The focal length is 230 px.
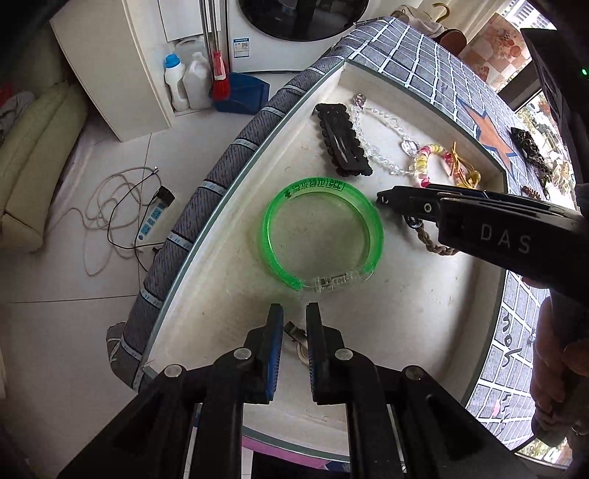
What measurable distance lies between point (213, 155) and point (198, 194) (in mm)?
742

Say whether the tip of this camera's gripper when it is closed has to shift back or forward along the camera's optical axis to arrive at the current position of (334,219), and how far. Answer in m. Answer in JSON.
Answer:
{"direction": "forward", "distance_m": 0.022}

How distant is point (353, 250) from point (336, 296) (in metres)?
0.033

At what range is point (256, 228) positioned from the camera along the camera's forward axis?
0.147 metres

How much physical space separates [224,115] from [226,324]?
960mm

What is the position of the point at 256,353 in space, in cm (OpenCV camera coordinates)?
(-1.5, 3.8, 7.7)

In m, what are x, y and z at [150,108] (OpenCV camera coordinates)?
(-0.575, -0.560, 0.617)

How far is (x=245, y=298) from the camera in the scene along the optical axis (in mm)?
137

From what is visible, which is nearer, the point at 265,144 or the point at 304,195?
the point at 265,144

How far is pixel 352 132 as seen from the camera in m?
0.168

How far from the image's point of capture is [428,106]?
0.537ft

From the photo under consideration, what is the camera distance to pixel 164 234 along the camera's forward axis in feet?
2.244

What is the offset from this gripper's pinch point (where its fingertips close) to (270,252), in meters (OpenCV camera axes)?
(-0.016, -0.034, 0.006)

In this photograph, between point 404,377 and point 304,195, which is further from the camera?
point 304,195

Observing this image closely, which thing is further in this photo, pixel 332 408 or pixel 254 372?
pixel 332 408

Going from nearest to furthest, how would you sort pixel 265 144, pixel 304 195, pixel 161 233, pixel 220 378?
pixel 220 378 → pixel 265 144 → pixel 304 195 → pixel 161 233

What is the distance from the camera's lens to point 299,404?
12.7 cm

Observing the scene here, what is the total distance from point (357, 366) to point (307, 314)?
44 millimetres

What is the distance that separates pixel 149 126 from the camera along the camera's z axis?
0.709 metres

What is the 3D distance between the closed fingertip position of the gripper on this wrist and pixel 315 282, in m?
0.022

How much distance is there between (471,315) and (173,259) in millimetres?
241

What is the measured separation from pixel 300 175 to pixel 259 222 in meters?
0.047

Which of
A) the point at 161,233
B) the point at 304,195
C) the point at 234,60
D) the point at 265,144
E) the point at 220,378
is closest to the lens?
the point at 220,378

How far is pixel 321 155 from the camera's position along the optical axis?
0.165m

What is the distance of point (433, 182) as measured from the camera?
0.173m

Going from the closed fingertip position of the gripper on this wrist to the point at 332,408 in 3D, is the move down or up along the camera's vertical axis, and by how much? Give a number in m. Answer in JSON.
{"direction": "down", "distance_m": 0.073}

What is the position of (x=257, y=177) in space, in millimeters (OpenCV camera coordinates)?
(-26, -49, 142)
